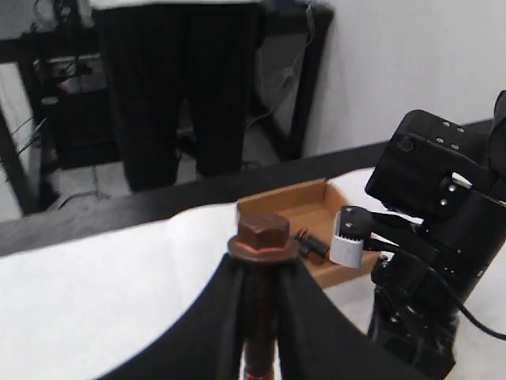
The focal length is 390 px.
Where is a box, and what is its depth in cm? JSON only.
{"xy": [310, 205], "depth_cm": 62.5}
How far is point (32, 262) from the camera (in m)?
0.52
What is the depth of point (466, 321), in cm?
48.0
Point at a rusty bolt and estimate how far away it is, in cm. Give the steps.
Location: (262, 241)
Edge pixels: (262, 214), (262, 261)
Apparent size = 261 - 214 = 47 px
Actual size: about 1.3 cm
Distance = focal length * actual size / apparent size = 390 * 1.3 / 47 = 10.8 cm
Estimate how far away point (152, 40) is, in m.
0.88
